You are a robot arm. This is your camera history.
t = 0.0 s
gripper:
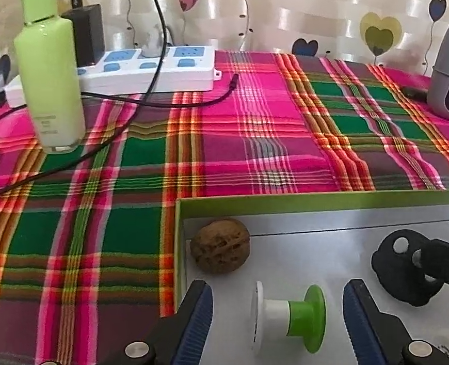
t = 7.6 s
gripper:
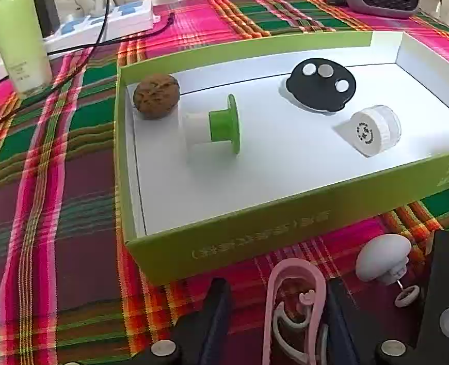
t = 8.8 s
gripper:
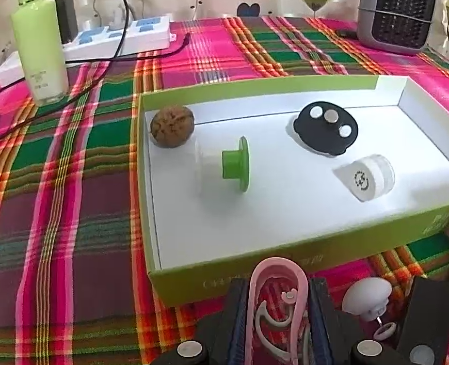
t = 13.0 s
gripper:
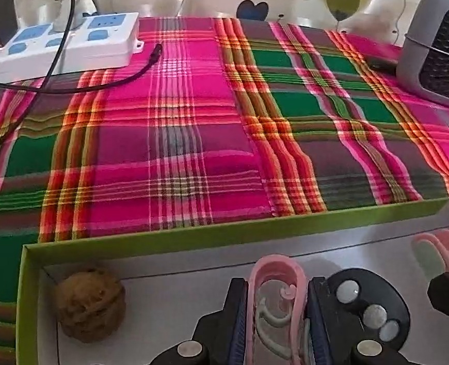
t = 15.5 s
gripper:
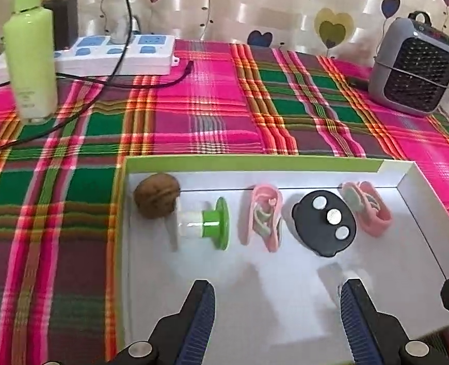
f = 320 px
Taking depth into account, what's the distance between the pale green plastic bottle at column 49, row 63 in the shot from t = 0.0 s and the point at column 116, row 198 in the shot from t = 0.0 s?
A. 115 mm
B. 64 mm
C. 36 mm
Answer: A
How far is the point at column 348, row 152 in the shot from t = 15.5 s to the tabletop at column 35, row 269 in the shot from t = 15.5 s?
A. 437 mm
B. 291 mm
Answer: B
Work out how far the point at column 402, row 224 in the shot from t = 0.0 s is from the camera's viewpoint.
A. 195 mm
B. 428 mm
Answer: A
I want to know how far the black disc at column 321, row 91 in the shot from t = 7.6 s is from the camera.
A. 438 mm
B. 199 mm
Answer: B
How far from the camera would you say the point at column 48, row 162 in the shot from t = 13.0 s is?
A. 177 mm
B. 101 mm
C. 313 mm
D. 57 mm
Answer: A
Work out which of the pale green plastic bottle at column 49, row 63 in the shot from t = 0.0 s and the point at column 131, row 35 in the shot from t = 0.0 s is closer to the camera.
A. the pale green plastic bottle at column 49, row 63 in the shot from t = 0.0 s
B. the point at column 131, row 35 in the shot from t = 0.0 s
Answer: A
